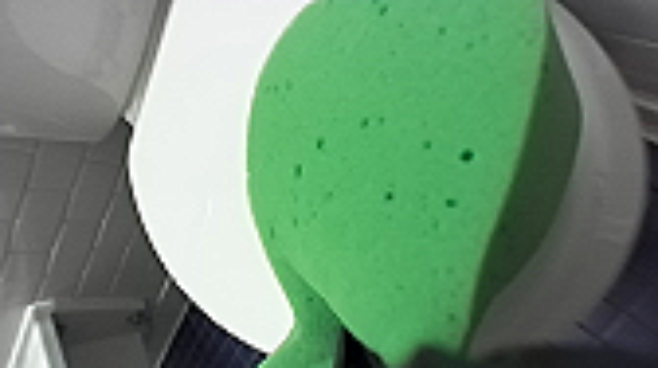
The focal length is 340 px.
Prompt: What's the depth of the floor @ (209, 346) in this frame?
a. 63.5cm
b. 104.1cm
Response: b

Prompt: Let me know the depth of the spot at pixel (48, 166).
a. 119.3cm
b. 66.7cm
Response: b

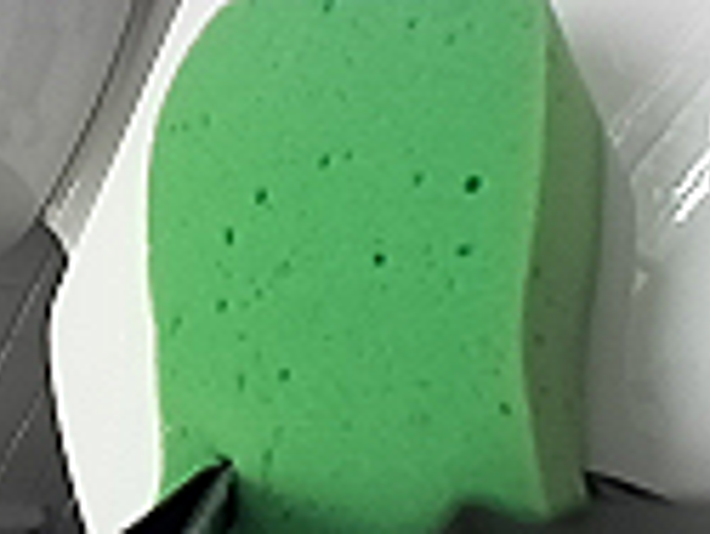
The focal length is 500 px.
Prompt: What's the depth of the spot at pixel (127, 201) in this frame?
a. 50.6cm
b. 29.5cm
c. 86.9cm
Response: b

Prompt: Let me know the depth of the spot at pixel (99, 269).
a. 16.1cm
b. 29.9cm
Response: b

